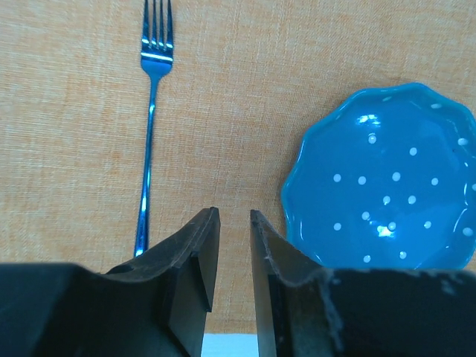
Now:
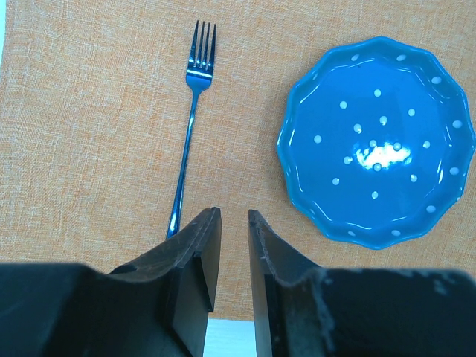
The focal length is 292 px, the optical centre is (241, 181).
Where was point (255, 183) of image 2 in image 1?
[232, 181]
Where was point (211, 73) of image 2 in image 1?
[171, 55]
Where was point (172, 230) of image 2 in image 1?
[140, 241]
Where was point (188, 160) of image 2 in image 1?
[152, 160]
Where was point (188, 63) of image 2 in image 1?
[142, 44]
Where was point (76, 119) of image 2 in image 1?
[11, 120]
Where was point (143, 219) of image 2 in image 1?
[105, 231]
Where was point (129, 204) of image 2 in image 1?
[88, 215]
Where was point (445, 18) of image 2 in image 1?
out of view
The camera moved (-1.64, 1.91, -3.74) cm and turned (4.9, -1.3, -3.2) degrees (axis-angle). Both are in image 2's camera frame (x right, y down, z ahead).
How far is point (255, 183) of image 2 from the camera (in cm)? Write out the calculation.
Match in image 1: (232, 181)
Lens distortion: small
Corrected for the turn = (232, 181) rotated by (-4.9, 1.3, 3.2) degrees = (238, 206)
Parallax in y = 206 - 183 = 23 px
Pixels from centre = 206 - 181 = 25 px
Depth = (focal length * move down - pixels from centre * move ahead) / parallax = (292 * 1.91 - 25 * (-3.74)) / 23 = (557.72 - (-93.5)) / 23 = 651.22 / 23 = 28.3 cm
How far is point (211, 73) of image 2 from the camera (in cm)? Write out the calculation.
Match in image 1: (171, 55)
Lens distortion: small
Corrected for the turn = (171, 55) rotated by (-4.9, 1.3, 3.2) degrees = (186, 81)
Parallax in x = 186 - 211 = -25 px
Pixels from centre = 186 - 241 = -55 px
Depth = (focal length * move right - pixels from centre * move ahead) / parallax = (292 * (-1.64) - (-55) * (-3.74)) / (-25) = (-478.88 - 205.7) / (-25) = -684.58 / (-25) = 27.4 cm
